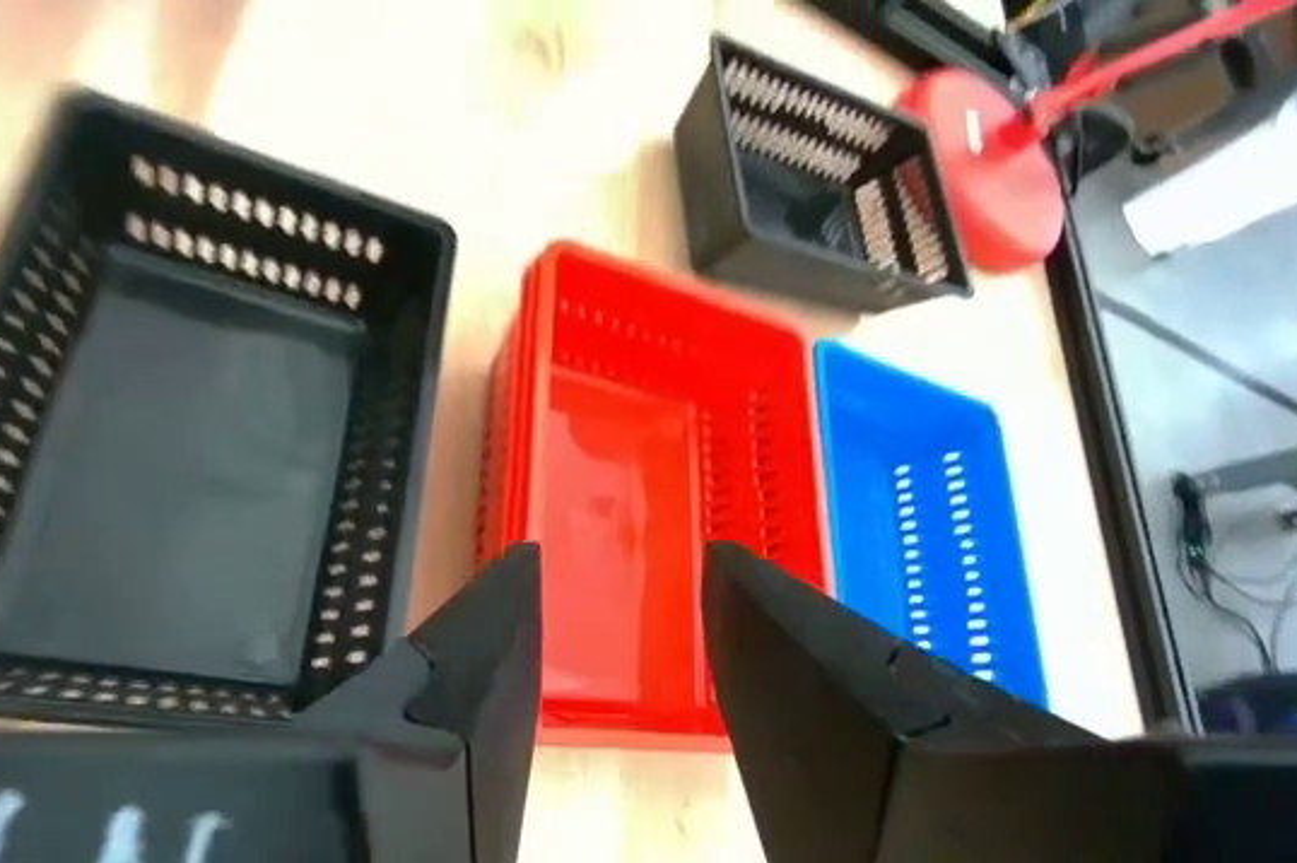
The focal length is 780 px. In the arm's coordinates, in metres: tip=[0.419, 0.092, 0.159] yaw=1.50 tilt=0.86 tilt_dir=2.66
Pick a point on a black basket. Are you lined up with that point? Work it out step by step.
Black basket: at (138, 565)
Spot straight below the gripper: (365, 680)
Gap right in the image ≈ -0.070 m
Gap up in the image ≈ 0.026 m
Image right, in the arm's axes = (cos(yaw), sin(yaw)) = (cos(1.50), sin(1.50)) = (0.071, 0.997)
Image up, in the arm's axes = (-sin(yaw), cos(yaw)) = (-0.997, 0.071)
Move = gap right × image right + gap up × image up = -0.070 × (0.071, 0.997) + 0.026 × (-0.997, 0.071) = (-0.031, -0.068) m
New position = tip + move = (0.419, 0.092) + (-0.031, -0.068) = (0.388, 0.024) m
Distance to move = √((-0.031)² + (-0.068)²) = 0.075 m
Lined up (within 0.02 m)? 0.075 ≥ 0.02, so no
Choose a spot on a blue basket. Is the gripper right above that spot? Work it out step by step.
Blue basket: at (919, 495)
Spot straight below the gripper: (365, 680)
Gap right in the image ≈ 0.250 m
Gap up in the image ≈ 0.093 m
Image right, in the arm's axes = (cos(yaw), sin(yaw)) = (cos(1.50), sin(1.50)) = (0.071, 0.997)
Image up, in the arm's axes = (-sin(yaw), cos(yaw)) = (-0.997, 0.071)
Move = gap right × image right + gap up × image up = 0.250 × (0.071, 0.997) + 0.093 × (-0.997, 0.071) = (-0.075, 0.256) m
New position = tip + move = (0.419, 0.092) + (-0.075, 0.256) = (0.344, 0.348) m
Distance to move = √((-0.075)² + 0.256²) = 0.267 m
Lined up (within 0.02 m)? 0.267 ≥ 0.02, so no
